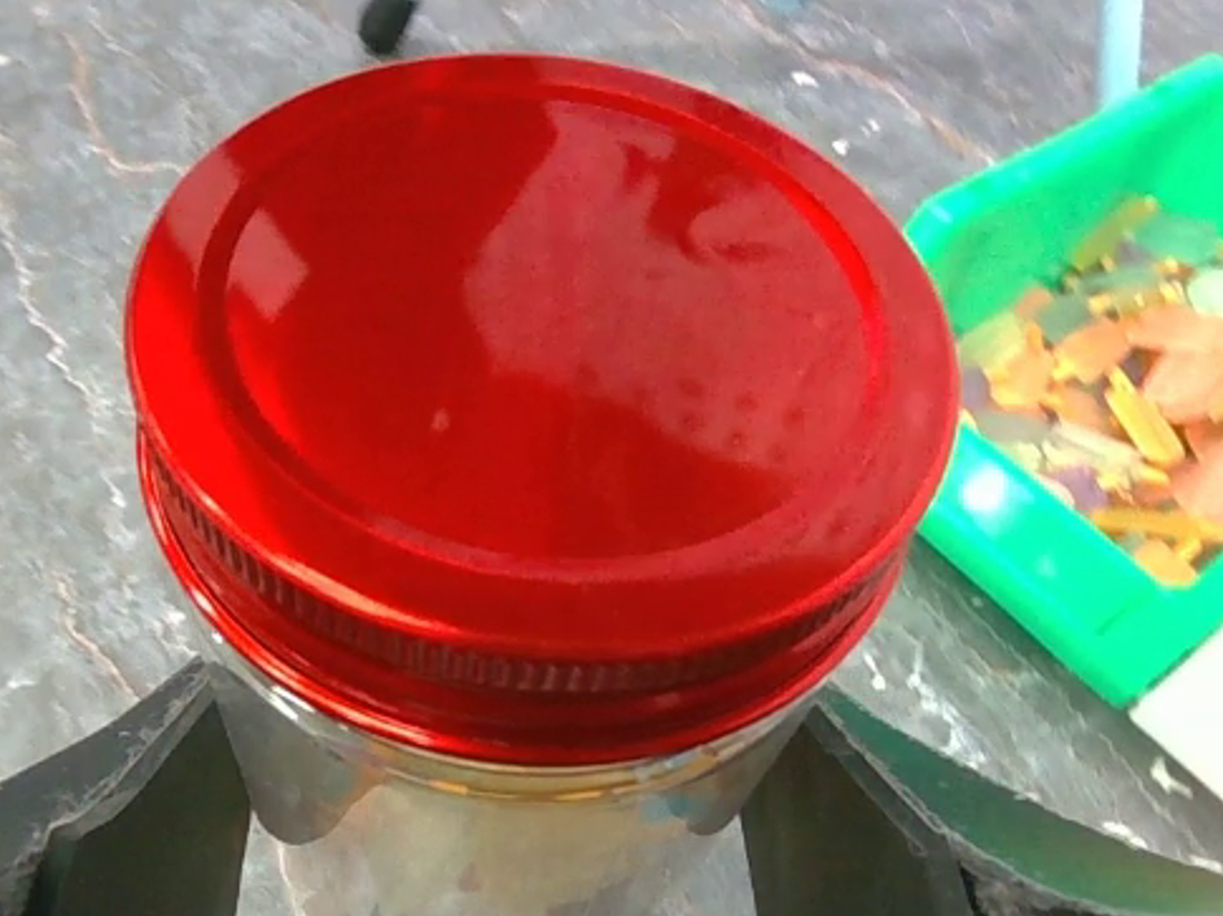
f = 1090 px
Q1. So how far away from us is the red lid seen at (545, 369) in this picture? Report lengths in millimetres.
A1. ~77 millimetres

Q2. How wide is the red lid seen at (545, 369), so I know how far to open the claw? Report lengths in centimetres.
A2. ~5.6 centimetres

